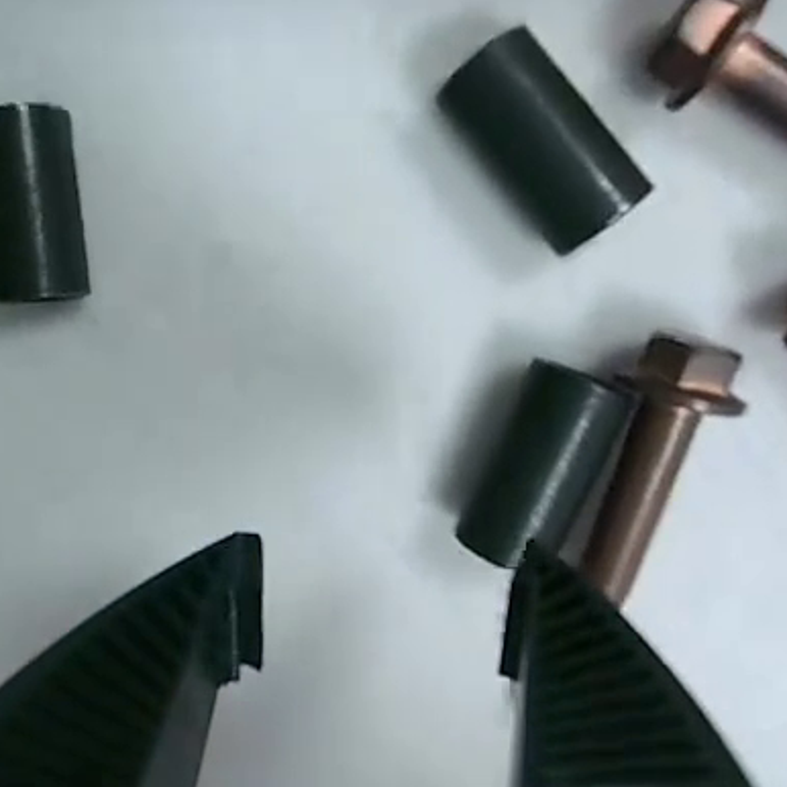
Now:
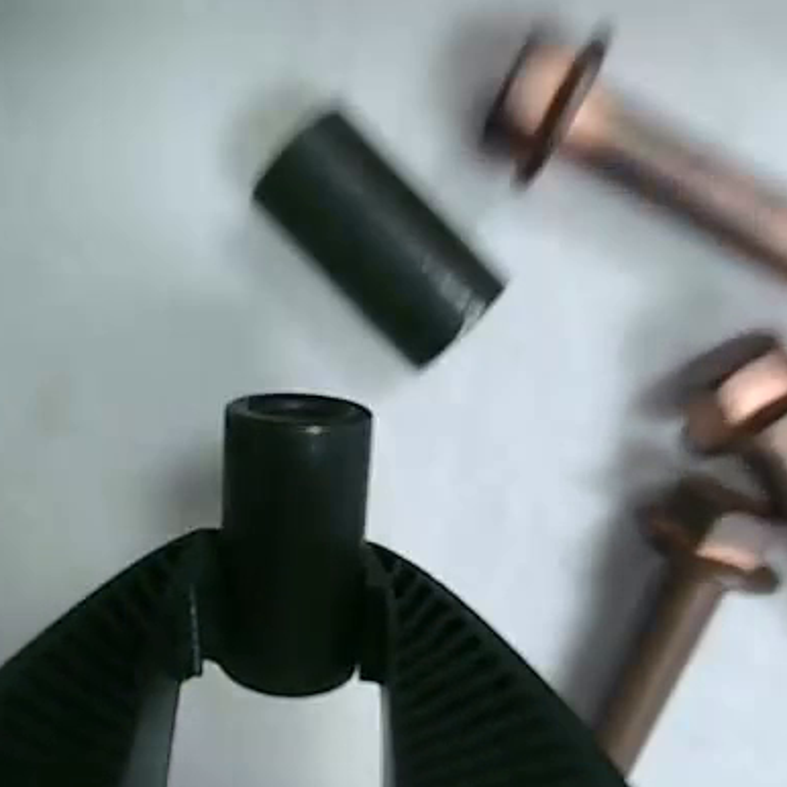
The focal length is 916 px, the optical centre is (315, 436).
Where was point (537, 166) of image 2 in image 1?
[691, 93]
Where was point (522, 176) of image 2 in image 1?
[674, 103]
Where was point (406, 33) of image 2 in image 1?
out of view
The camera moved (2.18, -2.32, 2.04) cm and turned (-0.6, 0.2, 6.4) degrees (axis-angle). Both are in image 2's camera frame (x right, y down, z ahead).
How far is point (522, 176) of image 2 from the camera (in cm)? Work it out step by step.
Same point in image 1: (674, 103)
Lens distortion: small
With the camera's turn undone = (674, 103) rotated by (0.6, -0.2, -6.4) degrees = (632, 55)
Disparity in y = 55 - 176 = -121 px
Pixels from centre = 55 - 436 = -381 px
Depth = (focal length * move down - pixels from centre * move ahead) / disparity = (916 * (-2.32) - (-381) * 2.04) / (-121) = (-2125.12 - (-777.24)) / (-121) = -1347.88 / (-121) = 11.1 cm
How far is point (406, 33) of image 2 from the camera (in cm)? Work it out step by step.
Same point in image 1: out of view, so can't triangulate
Depth by eye ≈ 12.4 cm
